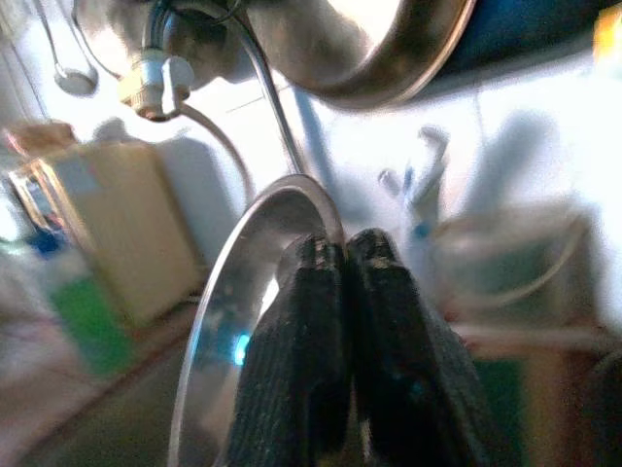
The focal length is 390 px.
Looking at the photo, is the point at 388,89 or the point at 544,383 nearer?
the point at 544,383

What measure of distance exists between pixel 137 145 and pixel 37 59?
35.7 centimetres

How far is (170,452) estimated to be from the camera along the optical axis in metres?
0.19

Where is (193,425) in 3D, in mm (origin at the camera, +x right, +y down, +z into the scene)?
(-58, 100, 195)

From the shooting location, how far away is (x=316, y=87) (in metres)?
0.39

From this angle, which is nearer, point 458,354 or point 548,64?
point 458,354

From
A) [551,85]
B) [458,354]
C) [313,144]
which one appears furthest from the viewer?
[313,144]

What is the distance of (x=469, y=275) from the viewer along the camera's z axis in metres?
0.33

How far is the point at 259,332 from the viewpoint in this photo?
70 millimetres

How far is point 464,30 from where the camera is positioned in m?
0.31

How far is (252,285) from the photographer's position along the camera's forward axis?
21.0cm

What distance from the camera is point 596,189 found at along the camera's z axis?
281 millimetres

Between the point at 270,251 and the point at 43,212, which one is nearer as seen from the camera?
the point at 270,251

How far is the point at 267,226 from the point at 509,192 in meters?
0.30

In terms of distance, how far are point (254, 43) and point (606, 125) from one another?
35.5 centimetres

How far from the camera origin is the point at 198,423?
19.6 cm

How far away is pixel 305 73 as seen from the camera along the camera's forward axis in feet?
1.29

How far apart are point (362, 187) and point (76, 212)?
0.39m

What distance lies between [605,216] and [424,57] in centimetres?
18.5

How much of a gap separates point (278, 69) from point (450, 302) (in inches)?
11.50

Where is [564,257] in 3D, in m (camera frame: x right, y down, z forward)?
(0.197, 0.024, 0.300)

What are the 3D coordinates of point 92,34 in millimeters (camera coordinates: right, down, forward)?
(-240, -212, 434)

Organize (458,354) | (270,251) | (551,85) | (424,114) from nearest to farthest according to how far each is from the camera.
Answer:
(458,354), (270,251), (551,85), (424,114)
